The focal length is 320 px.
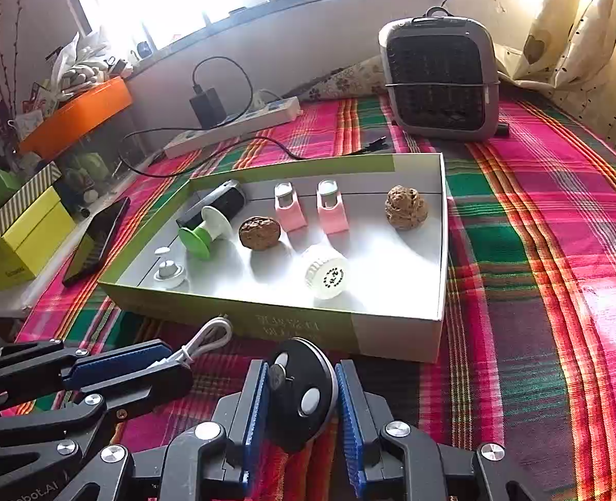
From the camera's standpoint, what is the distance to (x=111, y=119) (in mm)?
533

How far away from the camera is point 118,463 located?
5.3 centimetres

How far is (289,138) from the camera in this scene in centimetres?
40.8

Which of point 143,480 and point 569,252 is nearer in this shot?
point 143,480

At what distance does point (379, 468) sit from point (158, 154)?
0.69m

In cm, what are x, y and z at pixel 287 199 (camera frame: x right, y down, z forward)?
(-1.6, -4.0, 24.3)

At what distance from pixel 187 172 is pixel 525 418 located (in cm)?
47.4

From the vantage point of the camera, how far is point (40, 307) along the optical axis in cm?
30.2

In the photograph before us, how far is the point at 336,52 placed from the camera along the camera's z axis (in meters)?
0.50

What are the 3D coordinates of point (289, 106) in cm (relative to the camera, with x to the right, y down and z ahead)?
(-2.7, -23.2, 47.2)

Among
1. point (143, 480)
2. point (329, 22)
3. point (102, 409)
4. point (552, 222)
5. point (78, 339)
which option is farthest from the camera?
point (329, 22)

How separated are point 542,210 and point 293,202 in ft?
0.62

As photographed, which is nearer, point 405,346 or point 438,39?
point 405,346

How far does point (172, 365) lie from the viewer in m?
0.12

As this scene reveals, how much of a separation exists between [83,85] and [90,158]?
156mm

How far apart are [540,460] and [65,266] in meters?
0.53

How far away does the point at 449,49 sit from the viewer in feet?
0.76

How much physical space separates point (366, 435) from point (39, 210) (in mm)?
597

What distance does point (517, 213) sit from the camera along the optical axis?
0.19 meters

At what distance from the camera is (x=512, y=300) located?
0.480 feet

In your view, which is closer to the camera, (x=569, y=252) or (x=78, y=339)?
(x=569, y=252)

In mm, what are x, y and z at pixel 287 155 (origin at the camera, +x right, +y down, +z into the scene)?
(-23, -113, 365)

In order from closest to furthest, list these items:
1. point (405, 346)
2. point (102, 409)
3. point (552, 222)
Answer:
point (102, 409)
point (405, 346)
point (552, 222)
